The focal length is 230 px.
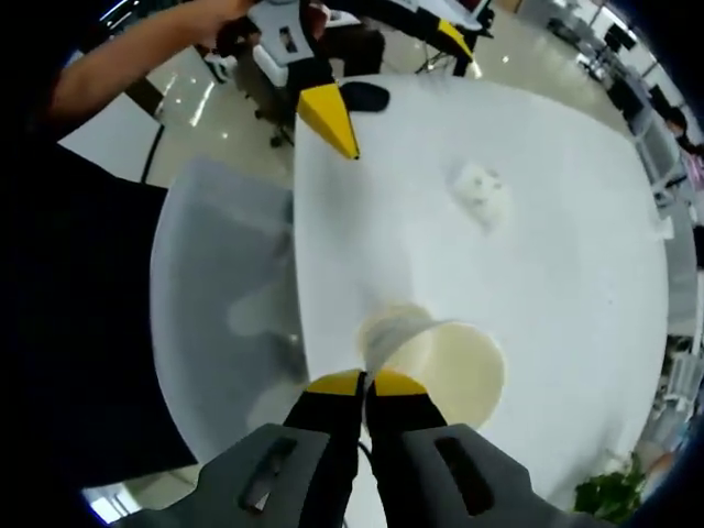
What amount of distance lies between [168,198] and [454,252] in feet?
1.167

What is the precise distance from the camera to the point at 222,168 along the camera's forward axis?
0.761 feet

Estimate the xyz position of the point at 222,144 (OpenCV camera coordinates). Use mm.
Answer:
(-922, -813, 1179)

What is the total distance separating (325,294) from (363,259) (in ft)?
0.223

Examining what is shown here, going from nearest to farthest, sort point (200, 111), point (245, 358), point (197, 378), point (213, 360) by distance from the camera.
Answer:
point (197, 378), point (213, 360), point (245, 358), point (200, 111)

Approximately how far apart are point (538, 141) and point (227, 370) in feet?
2.128

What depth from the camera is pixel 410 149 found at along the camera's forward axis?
319mm

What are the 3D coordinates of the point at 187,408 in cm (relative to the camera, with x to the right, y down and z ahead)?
(-19.8, 15.9, 17.1)

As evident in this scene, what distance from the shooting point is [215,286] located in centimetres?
23.5

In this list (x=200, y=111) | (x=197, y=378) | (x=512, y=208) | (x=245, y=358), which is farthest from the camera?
(x=200, y=111)

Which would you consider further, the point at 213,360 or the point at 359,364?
the point at 359,364

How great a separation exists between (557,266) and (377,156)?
34.3 centimetres

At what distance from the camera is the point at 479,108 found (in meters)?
0.325

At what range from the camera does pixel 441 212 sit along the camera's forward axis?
0.306 metres

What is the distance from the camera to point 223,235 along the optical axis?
0.245m

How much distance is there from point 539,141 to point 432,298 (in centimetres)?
39.4

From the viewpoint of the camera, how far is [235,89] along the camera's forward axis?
1239 millimetres

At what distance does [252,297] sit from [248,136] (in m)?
1.367

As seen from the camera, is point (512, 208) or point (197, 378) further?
point (512, 208)

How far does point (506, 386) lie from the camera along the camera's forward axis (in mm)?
274

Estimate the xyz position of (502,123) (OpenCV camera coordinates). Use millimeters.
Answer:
(263, -273, 320)

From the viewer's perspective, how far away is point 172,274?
185mm
